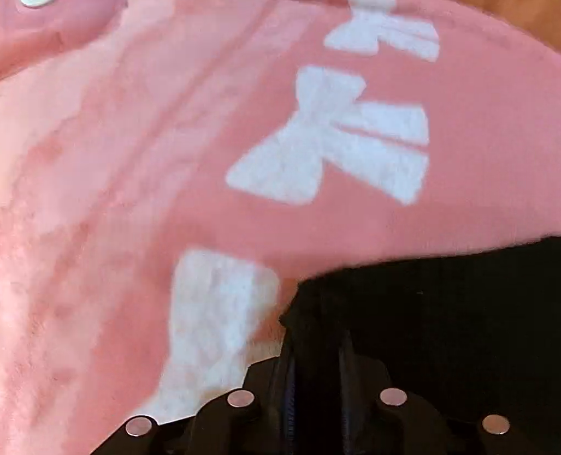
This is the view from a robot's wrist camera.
the spot at pixel x=233, y=123 camera distance (mm) = 183
d(the spot at pixel x=184, y=243, the spot at pixel x=478, y=257) (mm) = 131
farthest of the spot at pixel x=560, y=322 and the spot at pixel x=178, y=61 = spot at pixel x=178, y=61
the spot at pixel x=249, y=122 vs the spot at pixel x=478, y=257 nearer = spot at pixel x=478, y=257
greater camera distance (the spot at pixel x=184, y=243, the spot at pixel x=33, y=187) = spot at pixel x=33, y=187
